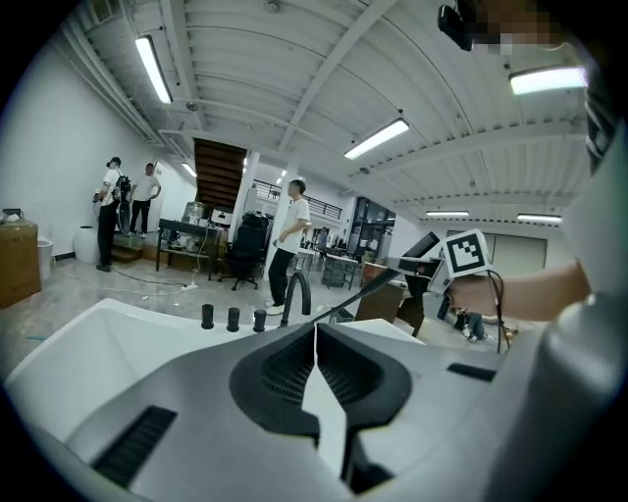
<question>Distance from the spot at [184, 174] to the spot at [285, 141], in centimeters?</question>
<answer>460.6 cm</answer>
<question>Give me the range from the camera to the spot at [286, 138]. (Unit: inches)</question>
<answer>93.5 in</answer>
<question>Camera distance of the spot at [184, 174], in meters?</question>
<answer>4.114 m</answer>
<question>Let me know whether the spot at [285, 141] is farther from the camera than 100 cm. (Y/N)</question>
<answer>Y</answer>
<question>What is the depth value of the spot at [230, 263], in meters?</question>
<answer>2.357 m</answer>
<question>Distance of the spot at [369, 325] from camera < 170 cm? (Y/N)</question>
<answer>Y</answer>
